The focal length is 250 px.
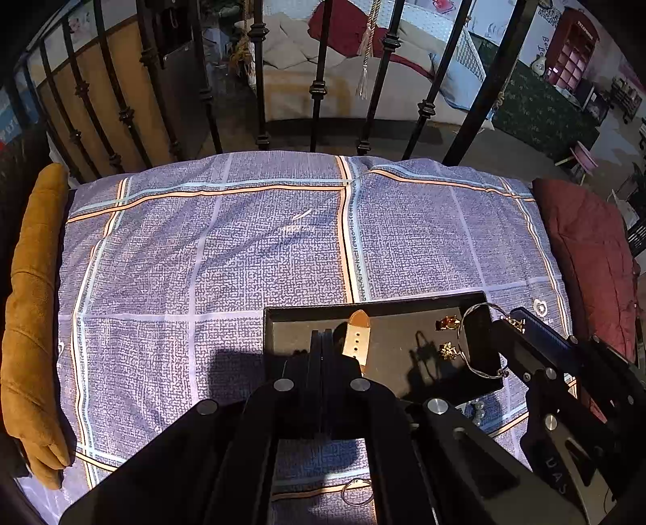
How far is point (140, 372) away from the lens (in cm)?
16.7

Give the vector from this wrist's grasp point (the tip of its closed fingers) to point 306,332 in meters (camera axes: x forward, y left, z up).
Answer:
(0.079, 0.014, -0.017)

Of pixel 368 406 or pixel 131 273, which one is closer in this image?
pixel 368 406

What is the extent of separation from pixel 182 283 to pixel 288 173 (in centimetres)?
17.9

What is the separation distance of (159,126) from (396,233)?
0.576 meters

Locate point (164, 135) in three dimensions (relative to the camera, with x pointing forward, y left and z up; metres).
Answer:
(0.440, 0.384, 0.330)

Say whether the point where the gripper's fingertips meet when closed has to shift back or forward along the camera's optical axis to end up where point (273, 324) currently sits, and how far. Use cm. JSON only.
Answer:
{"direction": "forward", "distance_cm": 7.8}

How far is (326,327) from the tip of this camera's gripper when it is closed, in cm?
8.4

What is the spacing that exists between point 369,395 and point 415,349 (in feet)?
0.516

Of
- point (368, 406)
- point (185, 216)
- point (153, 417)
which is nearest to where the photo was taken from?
point (368, 406)

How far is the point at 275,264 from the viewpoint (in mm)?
231

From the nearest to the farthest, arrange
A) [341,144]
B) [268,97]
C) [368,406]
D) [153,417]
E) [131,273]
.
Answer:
1. [368,406]
2. [153,417]
3. [131,273]
4. [268,97]
5. [341,144]

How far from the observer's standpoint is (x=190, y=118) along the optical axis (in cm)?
81.4

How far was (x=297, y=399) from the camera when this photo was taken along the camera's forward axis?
0.077 m

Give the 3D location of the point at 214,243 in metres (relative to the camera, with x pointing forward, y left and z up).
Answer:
(0.230, 0.108, 0.029)

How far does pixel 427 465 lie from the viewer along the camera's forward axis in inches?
2.08

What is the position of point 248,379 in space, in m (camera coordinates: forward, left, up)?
(0.185, 0.061, -0.089)

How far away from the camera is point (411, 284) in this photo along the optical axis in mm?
242

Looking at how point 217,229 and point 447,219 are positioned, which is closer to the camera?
point 217,229

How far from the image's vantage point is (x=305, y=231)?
0.243 metres

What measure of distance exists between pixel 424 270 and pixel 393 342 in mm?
87

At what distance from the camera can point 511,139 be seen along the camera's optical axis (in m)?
1.480

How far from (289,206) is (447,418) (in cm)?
24.2

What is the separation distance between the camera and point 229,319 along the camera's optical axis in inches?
8.00

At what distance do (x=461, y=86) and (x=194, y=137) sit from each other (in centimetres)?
123.7

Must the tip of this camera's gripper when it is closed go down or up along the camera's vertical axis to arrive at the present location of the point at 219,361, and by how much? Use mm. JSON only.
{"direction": "down", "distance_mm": 41}

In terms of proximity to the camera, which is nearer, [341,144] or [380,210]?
[380,210]
